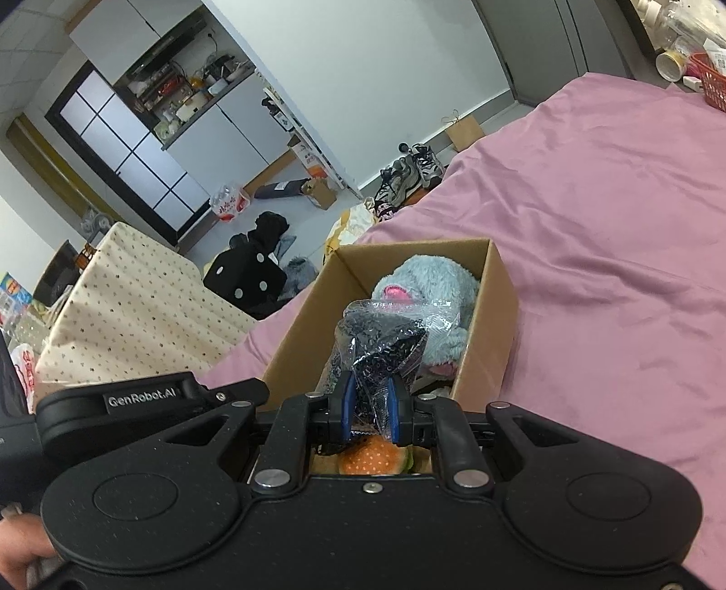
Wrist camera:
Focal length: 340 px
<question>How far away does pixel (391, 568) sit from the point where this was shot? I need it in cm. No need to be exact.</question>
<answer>About 4 centimetres.</answer>
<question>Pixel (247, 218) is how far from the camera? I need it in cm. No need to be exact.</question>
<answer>202 centimetres from the camera.</answer>
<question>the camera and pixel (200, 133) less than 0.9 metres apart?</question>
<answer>no</answer>
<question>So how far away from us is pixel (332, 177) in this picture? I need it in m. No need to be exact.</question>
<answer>1.56 metres.</answer>
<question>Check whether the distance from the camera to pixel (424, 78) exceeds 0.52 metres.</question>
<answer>yes</answer>
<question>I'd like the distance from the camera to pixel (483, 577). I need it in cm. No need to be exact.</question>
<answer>Somewhere near 3 centimetres.</answer>
